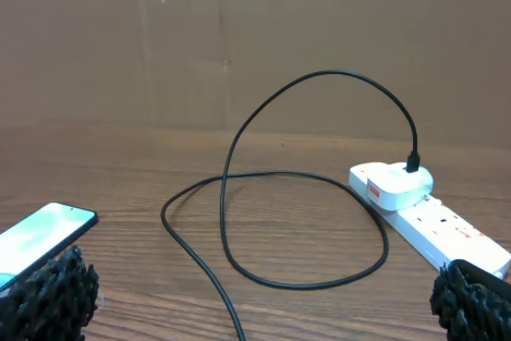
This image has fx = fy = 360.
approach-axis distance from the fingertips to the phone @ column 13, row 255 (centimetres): 19.7
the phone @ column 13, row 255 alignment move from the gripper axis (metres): 0.258 left / 0.170 down
